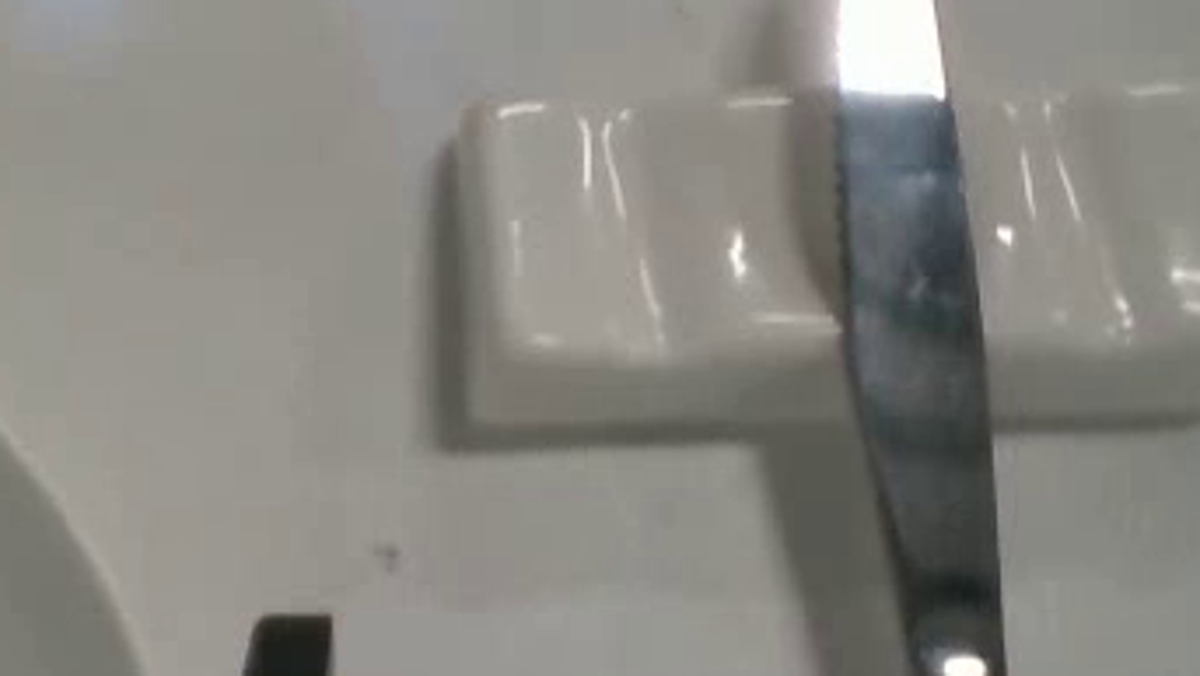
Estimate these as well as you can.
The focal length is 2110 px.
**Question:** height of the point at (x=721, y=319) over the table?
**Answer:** 0.018m.

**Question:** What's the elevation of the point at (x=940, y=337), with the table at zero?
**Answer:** 0.022m.

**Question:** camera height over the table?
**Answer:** 0.250m.

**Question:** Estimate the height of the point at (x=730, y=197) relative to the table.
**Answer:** 0.017m.

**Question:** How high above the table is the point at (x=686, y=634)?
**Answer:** 0.000m.

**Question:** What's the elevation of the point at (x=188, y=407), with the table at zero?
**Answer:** 0.000m.

